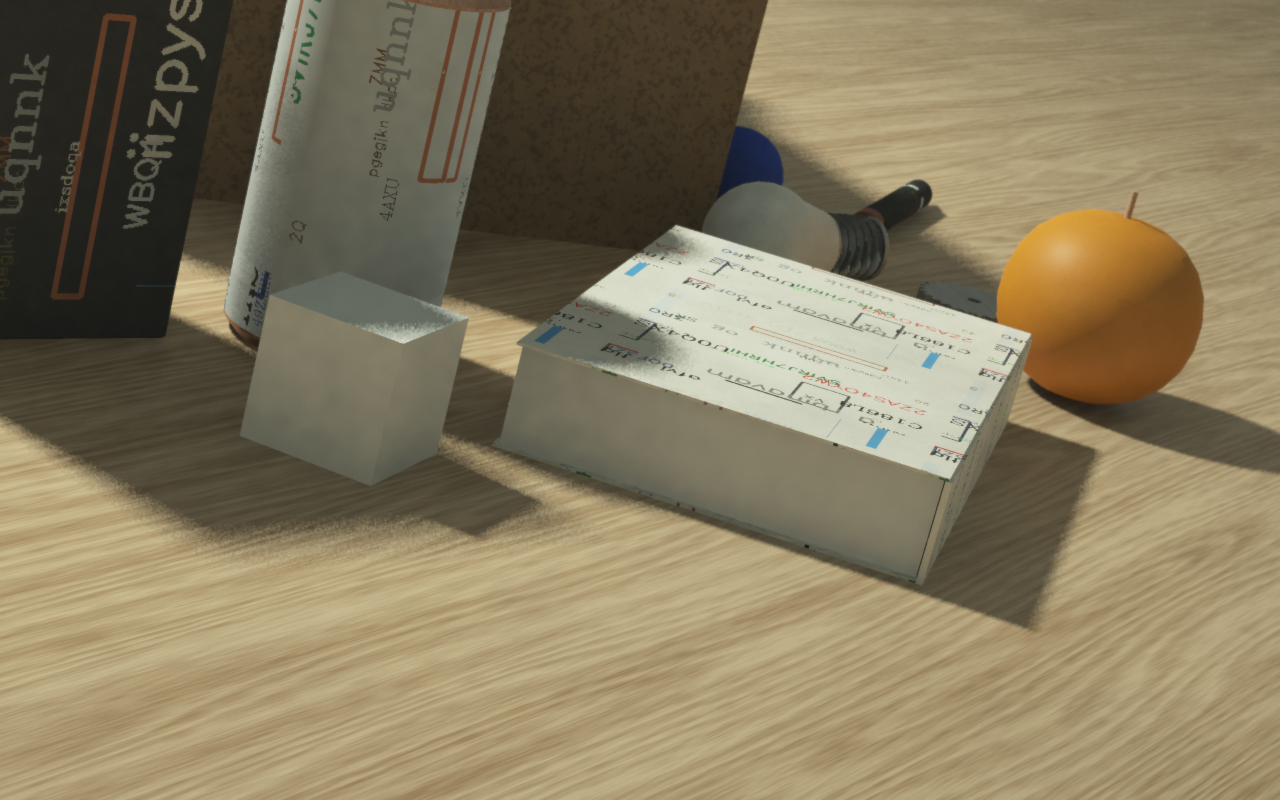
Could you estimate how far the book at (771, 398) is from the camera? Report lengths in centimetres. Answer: 81.3cm
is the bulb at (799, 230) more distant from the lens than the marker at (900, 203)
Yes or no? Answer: No
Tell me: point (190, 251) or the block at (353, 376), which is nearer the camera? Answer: The block at (353, 376)
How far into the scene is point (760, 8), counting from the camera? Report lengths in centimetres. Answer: 105.5cm
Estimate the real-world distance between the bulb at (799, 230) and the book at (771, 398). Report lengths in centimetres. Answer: 22.1cm
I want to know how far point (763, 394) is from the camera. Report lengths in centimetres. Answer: 81.5cm
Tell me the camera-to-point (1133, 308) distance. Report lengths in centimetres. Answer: 98.2cm
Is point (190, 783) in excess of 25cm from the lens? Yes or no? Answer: Yes
